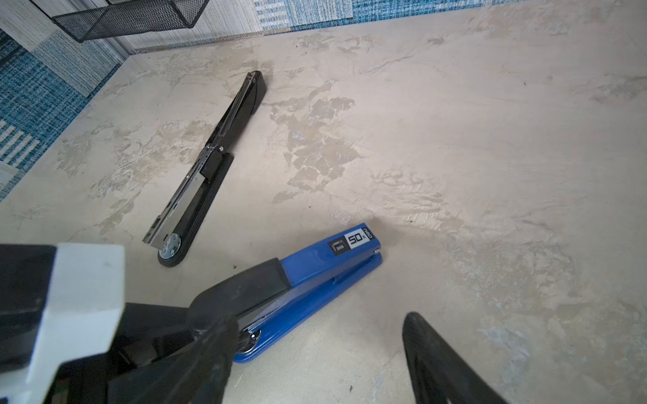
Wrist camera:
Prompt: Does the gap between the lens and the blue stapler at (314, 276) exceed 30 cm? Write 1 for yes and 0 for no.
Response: 0

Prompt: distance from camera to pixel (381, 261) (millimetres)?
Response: 209 mm

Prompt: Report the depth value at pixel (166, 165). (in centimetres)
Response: 35.4 cm

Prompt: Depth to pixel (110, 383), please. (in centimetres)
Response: 11.3 cm

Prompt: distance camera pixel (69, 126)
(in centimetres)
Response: 50.1 cm

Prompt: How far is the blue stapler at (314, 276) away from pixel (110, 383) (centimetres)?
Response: 11.8 cm

